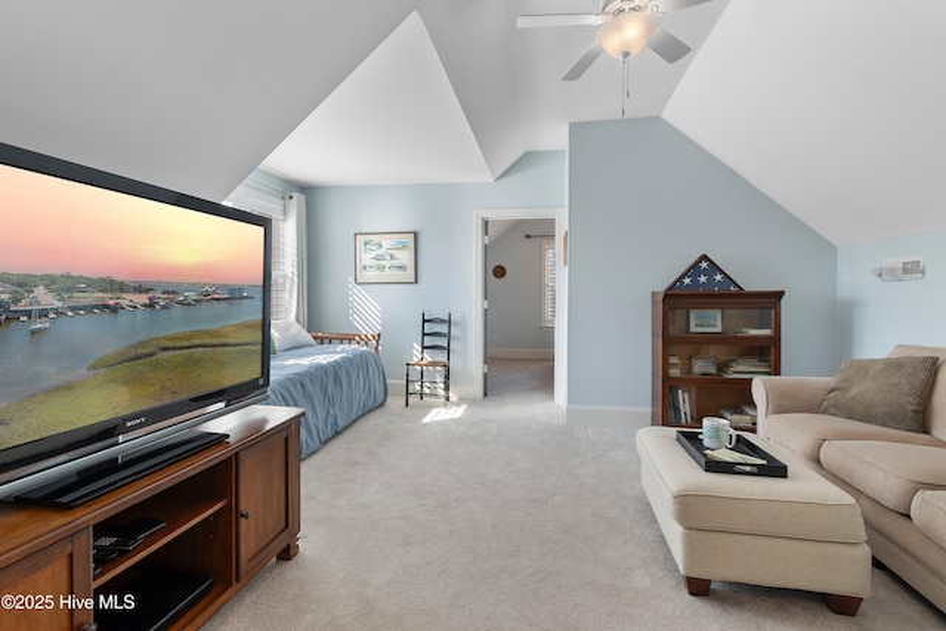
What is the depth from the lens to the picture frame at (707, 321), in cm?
357.2
